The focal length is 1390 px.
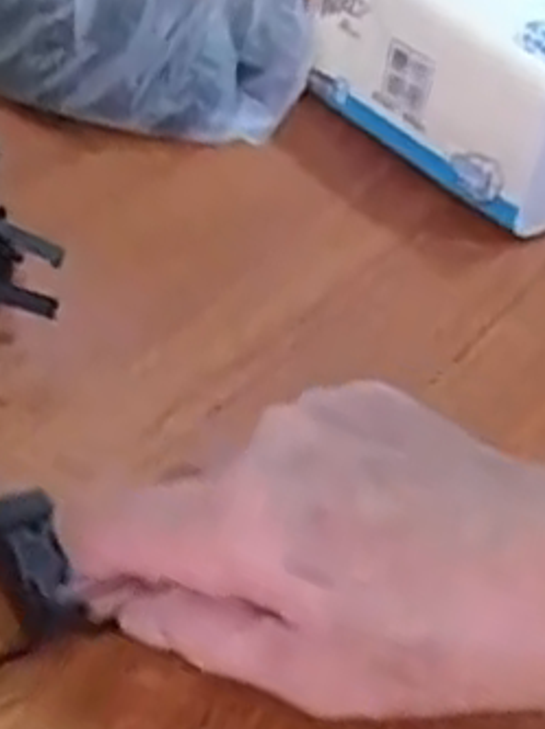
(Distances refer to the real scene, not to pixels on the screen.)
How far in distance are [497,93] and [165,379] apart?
0.162 meters

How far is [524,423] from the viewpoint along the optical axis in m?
0.459

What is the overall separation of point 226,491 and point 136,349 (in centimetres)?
14.5

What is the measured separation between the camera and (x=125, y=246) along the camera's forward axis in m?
0.498

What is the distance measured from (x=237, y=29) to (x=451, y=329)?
0.171m

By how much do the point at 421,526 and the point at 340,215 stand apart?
23.3 centimetres

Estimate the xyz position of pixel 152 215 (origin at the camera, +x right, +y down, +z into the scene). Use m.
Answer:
(-0.045, -0.056, 0.516)

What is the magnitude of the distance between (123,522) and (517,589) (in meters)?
0.095

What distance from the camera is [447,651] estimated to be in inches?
12.27

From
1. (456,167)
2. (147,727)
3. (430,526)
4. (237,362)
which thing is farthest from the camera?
(456,167)

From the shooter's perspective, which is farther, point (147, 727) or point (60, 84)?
point (60, 84)

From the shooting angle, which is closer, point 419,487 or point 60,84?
point 419,487

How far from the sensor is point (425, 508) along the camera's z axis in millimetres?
317

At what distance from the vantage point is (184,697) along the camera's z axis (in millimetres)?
354

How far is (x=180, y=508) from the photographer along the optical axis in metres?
0.328

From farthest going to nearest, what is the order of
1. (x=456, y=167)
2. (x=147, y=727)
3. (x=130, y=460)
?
(x=456, y=167)
(x=130, y=460)
(x=147, y=727)

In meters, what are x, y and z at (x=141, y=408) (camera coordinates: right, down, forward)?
(-0.042, 0.014, 0.440)

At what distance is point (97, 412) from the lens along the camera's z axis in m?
0.432

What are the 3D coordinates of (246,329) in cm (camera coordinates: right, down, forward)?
(-0.9, -1.2, 47.6)

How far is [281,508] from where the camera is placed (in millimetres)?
315

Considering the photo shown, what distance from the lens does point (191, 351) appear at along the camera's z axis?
46.5 centimetres

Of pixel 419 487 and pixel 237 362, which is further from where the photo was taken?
pixel 237 362

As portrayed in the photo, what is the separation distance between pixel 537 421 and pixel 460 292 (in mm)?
60
